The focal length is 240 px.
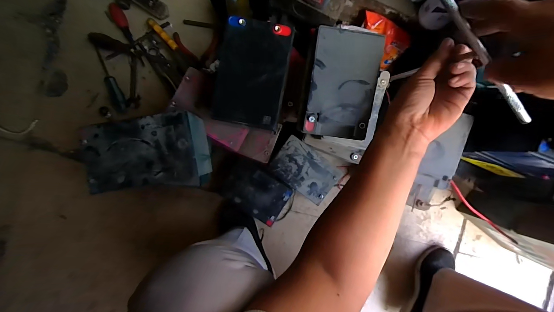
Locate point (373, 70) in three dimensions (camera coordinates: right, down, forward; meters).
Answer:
(0.135, -0.119, 0.330)

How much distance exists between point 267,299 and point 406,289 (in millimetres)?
578

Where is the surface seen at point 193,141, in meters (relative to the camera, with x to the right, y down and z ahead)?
(-0.123, -0.021, 0.347)

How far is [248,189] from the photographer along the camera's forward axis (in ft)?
1.697

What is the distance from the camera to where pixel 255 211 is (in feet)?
1.728

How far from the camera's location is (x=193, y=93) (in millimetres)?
435

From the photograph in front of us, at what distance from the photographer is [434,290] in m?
0.537

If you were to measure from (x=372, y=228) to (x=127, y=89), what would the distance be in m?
0.669

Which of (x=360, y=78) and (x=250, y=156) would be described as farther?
(x=250, y=156)

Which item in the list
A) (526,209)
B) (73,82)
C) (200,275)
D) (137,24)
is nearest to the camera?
(200,275)

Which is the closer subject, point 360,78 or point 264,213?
point 360,78

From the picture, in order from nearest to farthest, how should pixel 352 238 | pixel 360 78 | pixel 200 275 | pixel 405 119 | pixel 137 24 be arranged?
1. pixel 200 275
2. pixel 352 238
3. pixel 405 119
4. pixel 360 78
5. pixel 137 24

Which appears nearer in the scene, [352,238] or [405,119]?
[352,238]

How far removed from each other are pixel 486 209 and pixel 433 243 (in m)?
0.165

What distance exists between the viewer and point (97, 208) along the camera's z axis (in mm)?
600

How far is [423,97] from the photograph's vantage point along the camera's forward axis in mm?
294

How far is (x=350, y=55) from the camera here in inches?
12.90

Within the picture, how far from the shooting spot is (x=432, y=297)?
0.534m

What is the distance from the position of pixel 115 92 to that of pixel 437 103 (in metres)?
0.686

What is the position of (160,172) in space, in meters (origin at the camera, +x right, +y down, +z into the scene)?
(-0.161, 0.023, 0.327)

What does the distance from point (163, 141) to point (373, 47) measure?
31.9 centimetres

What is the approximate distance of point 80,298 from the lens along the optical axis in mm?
617

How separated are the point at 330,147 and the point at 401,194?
26.8 cm
